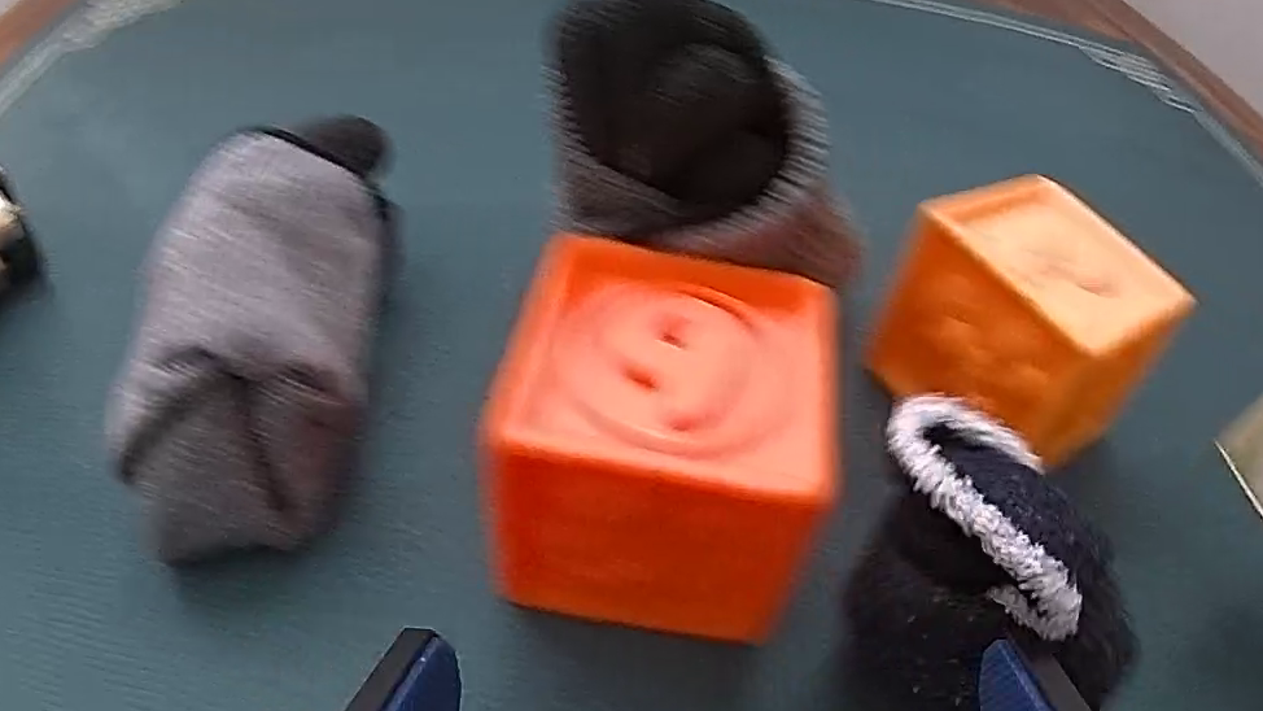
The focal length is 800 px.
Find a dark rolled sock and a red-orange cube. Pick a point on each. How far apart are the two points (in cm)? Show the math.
Dark rolled sock: pixel (978, 562), depth ≈ 11.4 cm
Red-orange cube: pixel (667, 432), depth ≈ 12.5 cm
Offset across the image ≈ 5.1 cm
Depth offset = 12.5 - 11.4 = 1.1 cm
Total distance = √(offset across the image² + depth offset²) = √(5.1² + 1.1²) = 5.2 cm
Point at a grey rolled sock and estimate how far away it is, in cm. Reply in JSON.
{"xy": [252, 341], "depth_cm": 12.8}
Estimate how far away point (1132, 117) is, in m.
0.399
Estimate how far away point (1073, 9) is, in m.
0.556
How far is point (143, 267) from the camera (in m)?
0.198
